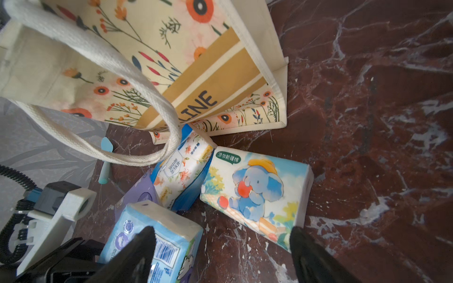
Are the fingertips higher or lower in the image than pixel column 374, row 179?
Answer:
lower
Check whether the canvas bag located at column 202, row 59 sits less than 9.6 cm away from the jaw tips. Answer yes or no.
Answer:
no
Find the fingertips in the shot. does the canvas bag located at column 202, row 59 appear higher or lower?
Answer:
higher
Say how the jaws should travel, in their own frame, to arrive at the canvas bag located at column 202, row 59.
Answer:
left by 2.3 cm, then up by 8.6 cm, then forward by 13.6 cm
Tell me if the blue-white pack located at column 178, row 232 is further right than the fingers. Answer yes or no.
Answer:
no
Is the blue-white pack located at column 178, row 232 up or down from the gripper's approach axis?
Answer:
down
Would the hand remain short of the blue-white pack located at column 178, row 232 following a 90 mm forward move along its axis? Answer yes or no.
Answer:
no
